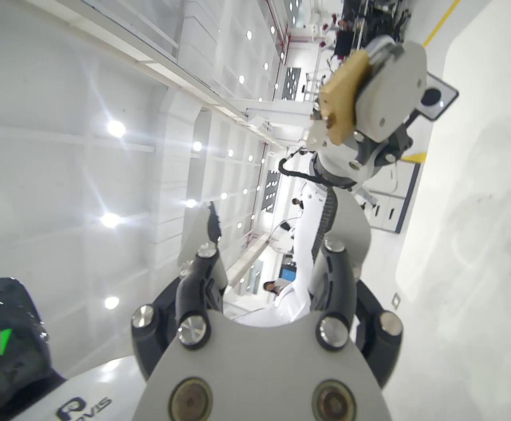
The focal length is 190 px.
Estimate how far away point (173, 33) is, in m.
3.83
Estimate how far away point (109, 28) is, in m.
1.95
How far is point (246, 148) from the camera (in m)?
6.82
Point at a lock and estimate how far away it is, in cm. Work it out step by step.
Pixel: (344, 99)
Opposite edges: (319, 89), (354, 98)
Apparent size = √((354 − 319)² + (98 − 89)²) = 36 px
Real size ≈ 2.7 cm
Distance from the camera = focal length × real size / apparent size = 190 × 2.7 / 36 = 14.2 cm
